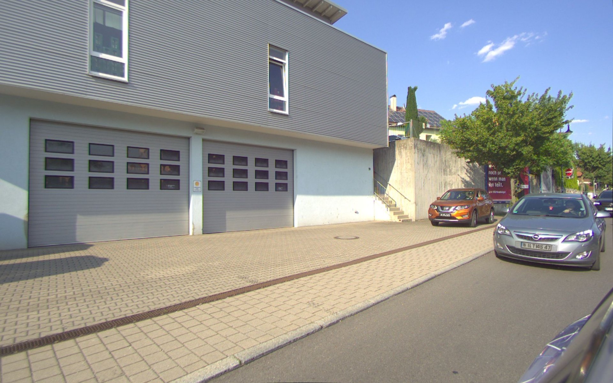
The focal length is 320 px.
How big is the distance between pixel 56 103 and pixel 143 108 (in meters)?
2.23

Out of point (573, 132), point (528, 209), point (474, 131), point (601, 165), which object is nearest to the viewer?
point (528, 209)

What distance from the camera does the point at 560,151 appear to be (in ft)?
67.0

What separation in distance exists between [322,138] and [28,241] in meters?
11.3

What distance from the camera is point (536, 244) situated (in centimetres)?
624

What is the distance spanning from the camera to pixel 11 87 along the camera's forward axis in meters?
8.01

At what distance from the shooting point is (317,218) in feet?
50.2

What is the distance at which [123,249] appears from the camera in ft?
27.0

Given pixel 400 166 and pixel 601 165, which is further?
pixel 601 165

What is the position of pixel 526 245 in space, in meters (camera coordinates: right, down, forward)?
(4.45, 1.11, 6.29)

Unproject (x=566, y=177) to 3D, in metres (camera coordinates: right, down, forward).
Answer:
(24.59, -0.91, 29.53)

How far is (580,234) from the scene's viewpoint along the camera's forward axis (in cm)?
588

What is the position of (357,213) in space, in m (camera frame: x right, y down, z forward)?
(2.99, 1.31, 17.12)

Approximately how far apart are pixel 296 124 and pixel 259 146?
1.86 m

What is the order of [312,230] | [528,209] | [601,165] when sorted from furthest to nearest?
1. [601,165]
2. [312,230]
3. [528,209]

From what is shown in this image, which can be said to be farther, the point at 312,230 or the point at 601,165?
the point at 601,165

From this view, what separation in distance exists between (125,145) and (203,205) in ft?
10.7

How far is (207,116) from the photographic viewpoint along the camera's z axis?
35.5 ft

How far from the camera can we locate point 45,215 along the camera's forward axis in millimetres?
9091

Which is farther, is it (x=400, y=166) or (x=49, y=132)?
(x=400, y=166)

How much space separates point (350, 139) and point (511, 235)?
31.6 ft

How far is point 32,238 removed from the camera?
350 inches

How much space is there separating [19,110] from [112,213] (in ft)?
11.7
